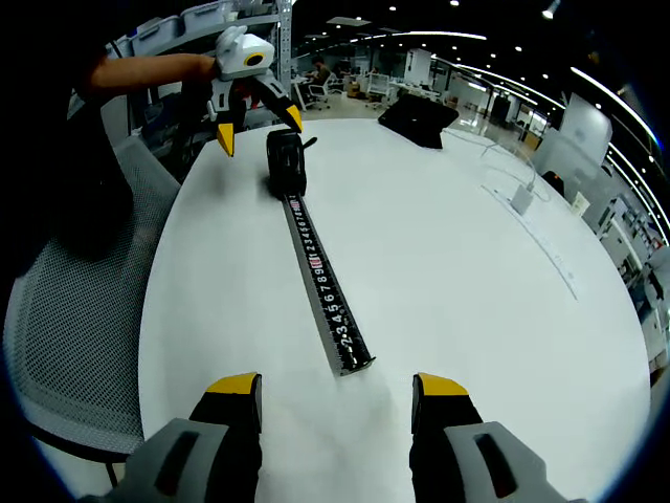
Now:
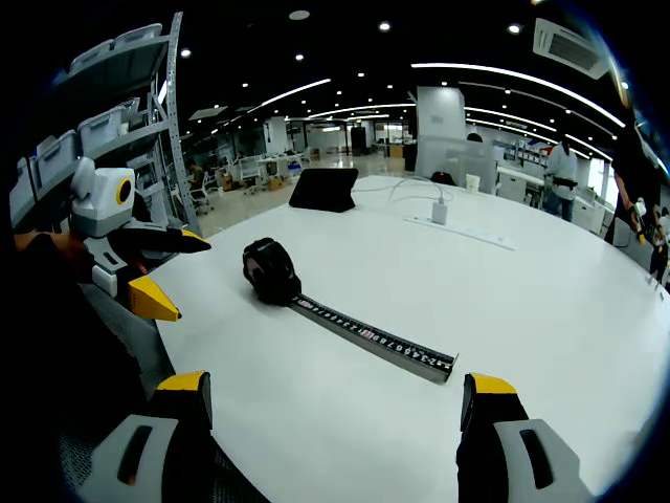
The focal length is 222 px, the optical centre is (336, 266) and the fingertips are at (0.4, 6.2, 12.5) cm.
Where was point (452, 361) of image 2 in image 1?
[368, 360]
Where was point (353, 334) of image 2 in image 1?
[304, 254]
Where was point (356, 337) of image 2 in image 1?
[303, 259]
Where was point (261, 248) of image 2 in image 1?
[284, 134]
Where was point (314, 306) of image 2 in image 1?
[300, 211]
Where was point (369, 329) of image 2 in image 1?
[322, 259]
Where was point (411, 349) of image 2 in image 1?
[339, 309]
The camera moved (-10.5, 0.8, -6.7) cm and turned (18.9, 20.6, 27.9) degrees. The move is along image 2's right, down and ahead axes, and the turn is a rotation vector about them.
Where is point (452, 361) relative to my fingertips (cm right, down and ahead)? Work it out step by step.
Match in image 1: (368, 360)
Lens distortion: too large to triangulate
Estimated depth ~ 19.0 cm
Right of the camera ~ 11.8 cm
Down from the camera ~ 9.7 cm
From the fingertips = (right, down, depth) - fingertips = (11.8, 9.7, 19.0) - (0.4, 6.2, 12.5) = (11.4, 3.5, 6.5) cm
Between the fingers? no
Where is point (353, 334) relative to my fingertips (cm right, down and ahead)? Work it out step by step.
Match in image 1: (304, 254)
Lens distortion: small
Corrected for the turn = (304, 254) rotated by (-18.9, -20.6, -27.9) degrees = (230, 372)
Parallax in x = 230 - 353 = -123 px
Pixels from centre = 230 - 336 = -106 px
Depth = (focal length * move right - pixels from centre * move ahead) / parallax = (222 * (-10.5) - (-106) * (-6.7)) / (-123) = (-2331 - 710.2) / (-123) = -3041.2 / (-123) = 24.7 cm
Right of the camera ~ 1.9 cm
Down from the camera ~ 7.9 cm
From the fingertips = (right, down, depth) - fingertips = (1.9, 7.9, 24.7) - (0.4, 6.2, 12.5) = (1.5, 1.7, 12.2) cm
Between the fingers? no
